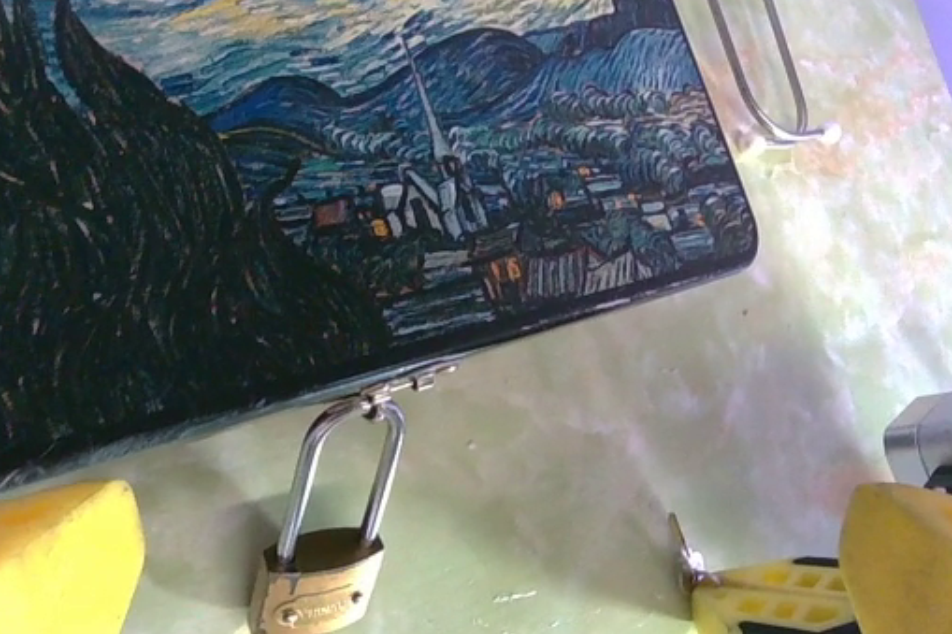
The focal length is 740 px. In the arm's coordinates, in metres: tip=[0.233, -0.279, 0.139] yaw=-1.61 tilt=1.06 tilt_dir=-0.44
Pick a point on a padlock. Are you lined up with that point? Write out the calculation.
Padlock: at (318, 582)
Where the gripper would land, going straight down: (211, 516)
Error right in the picture: about 0.022 m
Error up in the picture: about -0.014 m
Picture right, in the arm's axes = (cos(yaw), sin(yaw)) = (cos(-1.61), sin(-1.61)) = (-0.039, -0.999)
Picture up, in the arm's axes = (-sin(yaw), cos(yaw)) = (0.999, -0.039)
Move = error right * picture right + error up * picture up = 0.022 * (-0.039, -0.999) + (-0.014) * (0.999, -0.039) = (-0.015, -0.021) m
Target = tip + move = (0.233, -0.279) + (-0.015, -0.021) = (0.218, -0.300) m
Length of the move = sqrt((-0.015)^2 + (-0.021)^2) = 0.026 m
Lined up (within 0.02 m)? 0.026 >= 0.02, so no
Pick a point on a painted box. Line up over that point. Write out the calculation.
Painted box: at (257, 133)
Where the gripper would land, going straight down: (211, 516)
Error right in the picture: about -0.026 m (measured in the arm's xy plane; from this camera angle, the point appears right of the landing spot)
Error up in the picture: about 0.061 m
Picture right, in the arm's axes = (cos(yaw), sin(yaw)) = (cos(-1.61), sin(-1.61)) = (-0.039, -0.999)
Picture up, in the arm's axes = (-sin(yaw), cos(yaw)) = (0.999, -0.039)
Move = error right * picture right + error up * picture up = -0.026 * (-0.039, -0.999) + 0.061 * (0.999, -0.039) = (0.062, 0.024) m
Target = tip + move = (0.233, -0.279) + (0.062, 0.024) = (0.295, -0.255) m
Length of the move = sqrt(0.062^2 + 0.024^2) = 0.066 m
Already lined up (within 0.02 m)? 0.066 >= 0.02, so no
